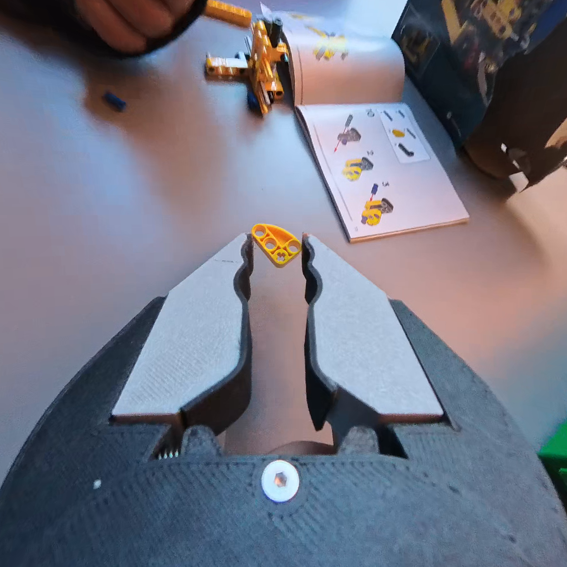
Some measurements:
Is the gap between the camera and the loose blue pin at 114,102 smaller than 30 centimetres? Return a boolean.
true
